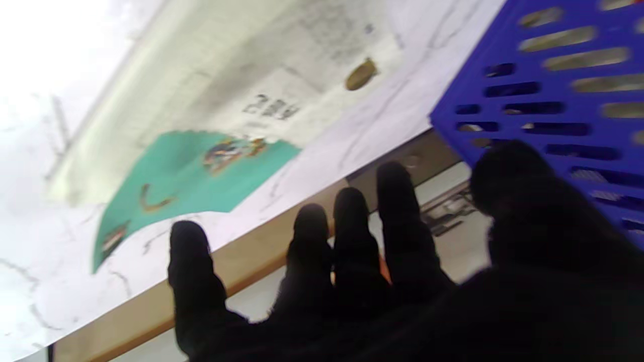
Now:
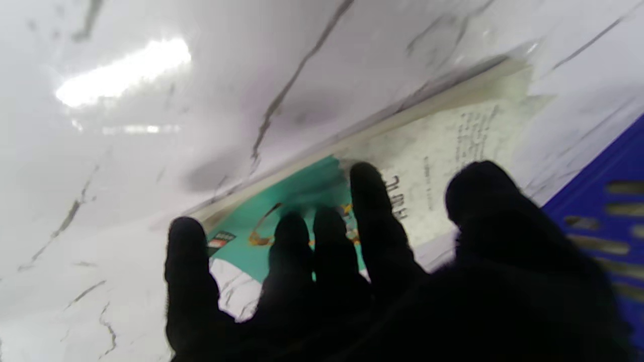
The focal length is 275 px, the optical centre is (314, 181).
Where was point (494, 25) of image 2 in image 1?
out of view
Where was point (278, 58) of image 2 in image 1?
out of view
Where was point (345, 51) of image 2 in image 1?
out of view
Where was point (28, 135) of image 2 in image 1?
out of view
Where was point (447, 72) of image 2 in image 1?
out of view
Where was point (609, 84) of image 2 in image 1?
out of view
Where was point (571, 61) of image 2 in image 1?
out of view
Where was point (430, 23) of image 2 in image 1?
out of view
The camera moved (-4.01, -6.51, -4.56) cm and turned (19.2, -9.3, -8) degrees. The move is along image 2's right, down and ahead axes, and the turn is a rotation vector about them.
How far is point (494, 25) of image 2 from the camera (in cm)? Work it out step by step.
In image 1: out of view, so can't triangulate
Depth ≈ 13.0 cm
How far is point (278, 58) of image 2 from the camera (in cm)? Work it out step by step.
In image 1: out of view, so can't triangulate
Depth ≈ 10.8 cm
